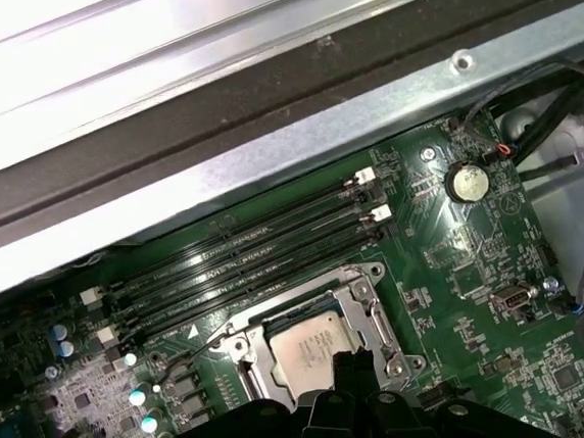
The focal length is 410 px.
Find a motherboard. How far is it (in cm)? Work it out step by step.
Position in the image: (405, 251)
Endpoints: (60, 277), (560, 277)
Size in pixels = 560 - 60 = 500 px
Physical size ~ 27.2 cm
Distance = focal length * physical size / size in pixels = 410 * 27.2 / 500 = 22.3 cm
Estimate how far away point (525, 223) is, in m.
0.23
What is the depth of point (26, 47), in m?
0.23
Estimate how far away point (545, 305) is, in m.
0.23
